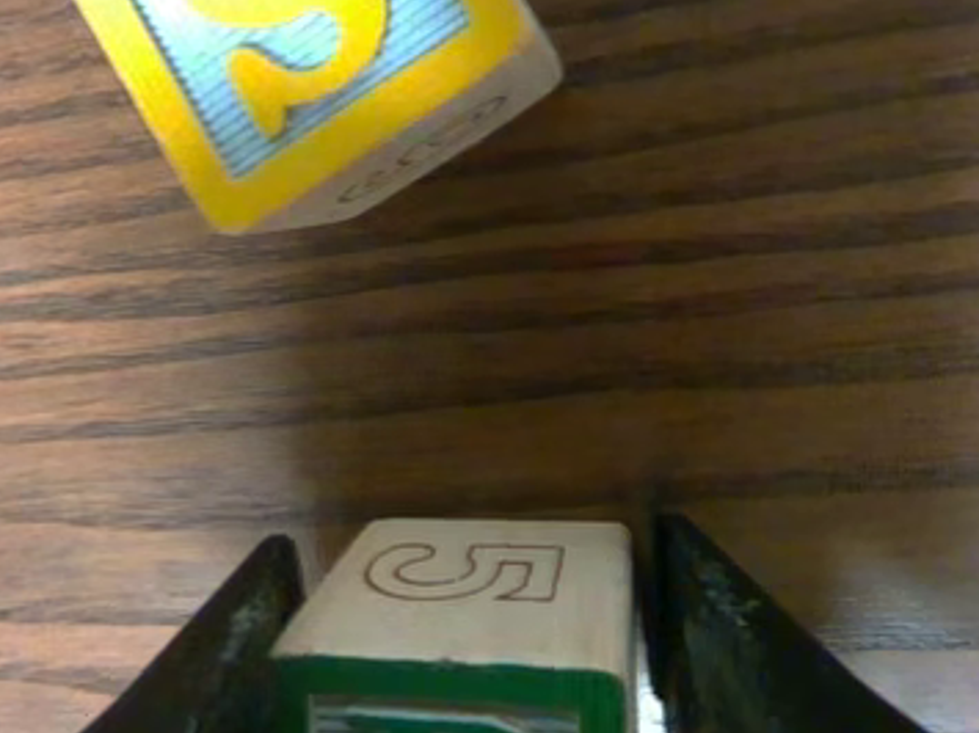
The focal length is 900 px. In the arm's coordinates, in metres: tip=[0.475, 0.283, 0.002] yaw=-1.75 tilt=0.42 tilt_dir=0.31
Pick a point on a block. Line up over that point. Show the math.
Block: at (313, 23)
Where the gripper would land: (452, 610)
Offset right in the picture ~ -0.006 m
Offset up in the picture ~ 0.056 m
Picture right, in the arm's axes = (cos(yaw), sin(yaw)) = (cos(-1.75), sin(-1.75)) = (-0.178, -0.984)
Picture up, in the arm's axes = (-sin(yaw), cos(yaw)) = (0.984, -0.178)
Move = offset right * picture right + offset up * picture up = -0.006 * (-0.178, -0.984) + 0.056 * (0.984, -0.178) = (0.056, -0.004) m
New position = tip + move = (0.475, 0.283) + (0.056, -0.004) = (0.531, 0.279) m
Length of the move = sqrt(0.056**2 + (-0.004)**2) = 0.056 m
Lined up already (within 0.02 m)? 0.056 >= 0.02, so no
